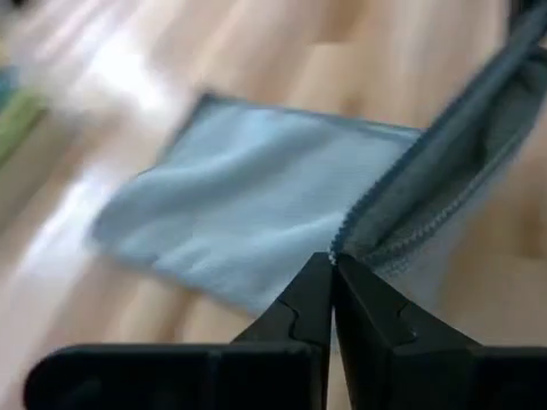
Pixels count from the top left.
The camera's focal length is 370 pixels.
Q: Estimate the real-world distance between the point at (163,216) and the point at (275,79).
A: 5.6 inches.
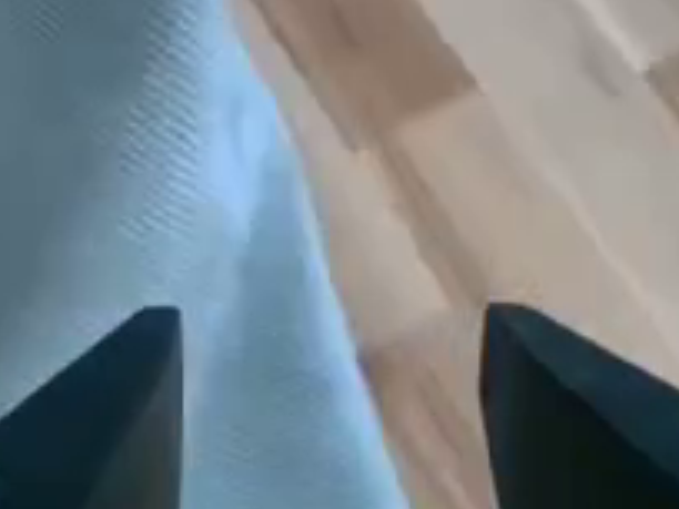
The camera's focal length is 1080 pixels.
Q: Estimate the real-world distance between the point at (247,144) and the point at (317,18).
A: 2.1 inches.
